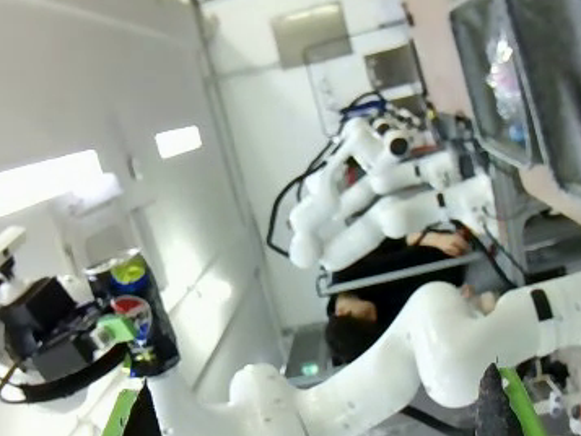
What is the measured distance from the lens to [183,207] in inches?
185.24

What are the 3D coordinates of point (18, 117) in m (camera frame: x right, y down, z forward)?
(-1.347, -0.504, 2.718)

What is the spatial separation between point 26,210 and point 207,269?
93.72 inches

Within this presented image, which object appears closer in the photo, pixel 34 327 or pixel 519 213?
pixel 34 327

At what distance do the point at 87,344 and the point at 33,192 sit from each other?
2.46 m

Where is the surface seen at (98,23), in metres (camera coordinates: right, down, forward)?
(-1.340, -1.370, 3.874)

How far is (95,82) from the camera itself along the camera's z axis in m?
3.68

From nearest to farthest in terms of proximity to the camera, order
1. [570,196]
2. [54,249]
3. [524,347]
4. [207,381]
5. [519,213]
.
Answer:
[570,196] → [524,347] → [519,213] → [54,249] → [207,381]

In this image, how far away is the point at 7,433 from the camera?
205.9 cm

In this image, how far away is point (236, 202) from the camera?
6.29 meters

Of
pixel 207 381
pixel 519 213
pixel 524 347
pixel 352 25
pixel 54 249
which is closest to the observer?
pixel 524 347

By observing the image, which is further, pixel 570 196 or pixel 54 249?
pixel 54 249

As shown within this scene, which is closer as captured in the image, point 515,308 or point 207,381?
point 515,308

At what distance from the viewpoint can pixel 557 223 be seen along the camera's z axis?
2.01 metres

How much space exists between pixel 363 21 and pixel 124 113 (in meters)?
3.37

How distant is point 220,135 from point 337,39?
1685 millimetres

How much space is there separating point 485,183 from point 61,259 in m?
2.04

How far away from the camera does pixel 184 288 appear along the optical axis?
4.32 metres

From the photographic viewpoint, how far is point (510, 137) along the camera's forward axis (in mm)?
896

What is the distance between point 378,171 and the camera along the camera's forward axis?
81.46 inches

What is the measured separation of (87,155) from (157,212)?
3.099 feet

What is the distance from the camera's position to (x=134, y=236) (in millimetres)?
3710

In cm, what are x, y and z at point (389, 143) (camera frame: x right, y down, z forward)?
(33.2, -24.9, 196.4)
